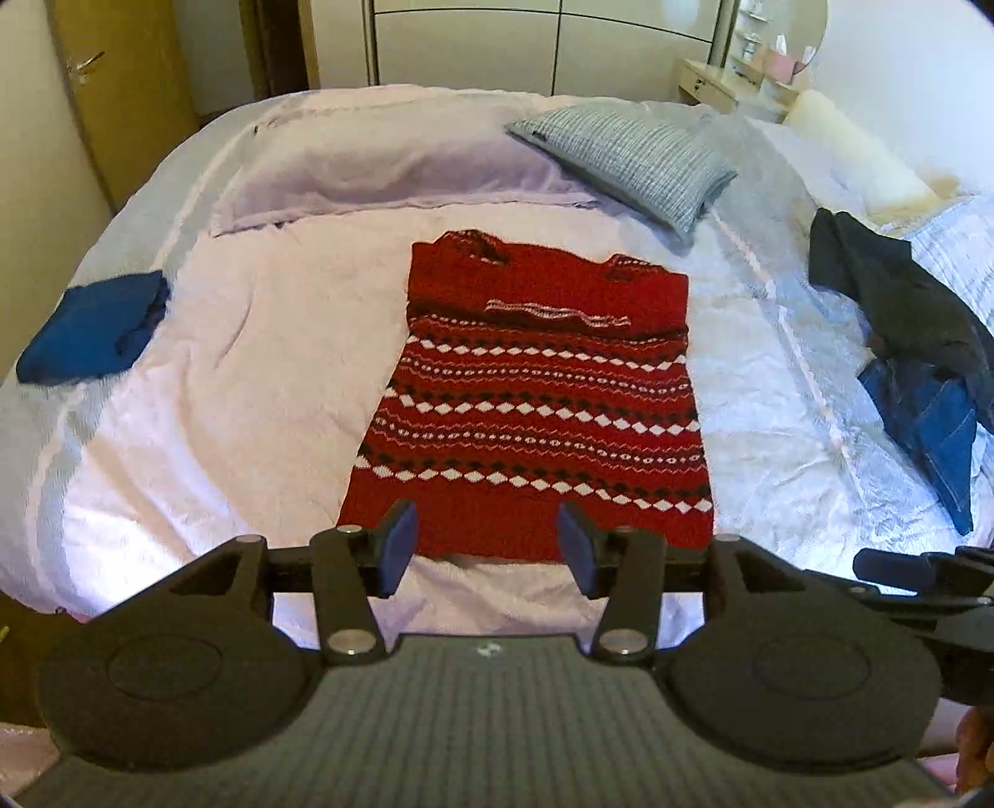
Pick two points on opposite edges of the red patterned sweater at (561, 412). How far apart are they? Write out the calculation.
Real size ≈ 38.9 cm
Edges: (387, 383), (701, 436)
Apparent size = √((701 − 387)² + (436 − 383)²) = 318 px
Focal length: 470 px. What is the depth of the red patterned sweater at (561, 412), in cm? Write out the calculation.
Distance from the camera = focal length × real size ÷ apparent size = 470 × 38.9 ÷ 318 = 57.5 cm
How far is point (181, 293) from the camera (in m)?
0.668
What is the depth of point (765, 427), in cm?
54.5
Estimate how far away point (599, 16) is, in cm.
153.1
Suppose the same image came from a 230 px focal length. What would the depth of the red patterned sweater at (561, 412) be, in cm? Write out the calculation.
Distance from the camera = focal length × real size ÷ apparent size = 230 × 38.9 ÷ 318 = 28.1 cm
